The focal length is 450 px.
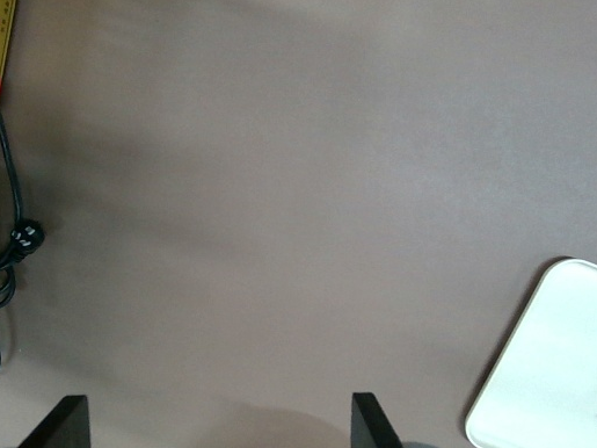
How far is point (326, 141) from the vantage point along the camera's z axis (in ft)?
1.64

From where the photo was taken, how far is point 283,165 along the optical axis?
50.3cm

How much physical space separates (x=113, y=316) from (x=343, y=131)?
350mm

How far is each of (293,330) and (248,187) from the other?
0.18 meters

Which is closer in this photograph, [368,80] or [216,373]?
[368,80]

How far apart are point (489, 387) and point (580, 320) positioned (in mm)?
126

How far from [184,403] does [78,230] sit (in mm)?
250

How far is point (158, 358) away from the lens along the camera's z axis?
1.775ft

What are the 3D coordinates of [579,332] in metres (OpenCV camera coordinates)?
(0.320, 0.124, 0.526)

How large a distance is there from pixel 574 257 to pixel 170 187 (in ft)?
1.51

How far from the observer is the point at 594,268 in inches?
20.26

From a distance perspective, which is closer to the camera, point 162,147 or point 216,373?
point 162,147

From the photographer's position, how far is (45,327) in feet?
1.77

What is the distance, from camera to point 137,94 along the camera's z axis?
0.49 m

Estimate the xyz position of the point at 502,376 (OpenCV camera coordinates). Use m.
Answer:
(0.240, 0.180, 0.536)

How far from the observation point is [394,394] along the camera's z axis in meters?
0.55

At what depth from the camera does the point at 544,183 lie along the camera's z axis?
0.51 m

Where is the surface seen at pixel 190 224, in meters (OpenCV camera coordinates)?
(-0.125, 0.001, 0.513)

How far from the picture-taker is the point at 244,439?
1.825ft

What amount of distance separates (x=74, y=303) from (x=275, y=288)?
0.25m

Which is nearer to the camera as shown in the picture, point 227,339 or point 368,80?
point 368,80
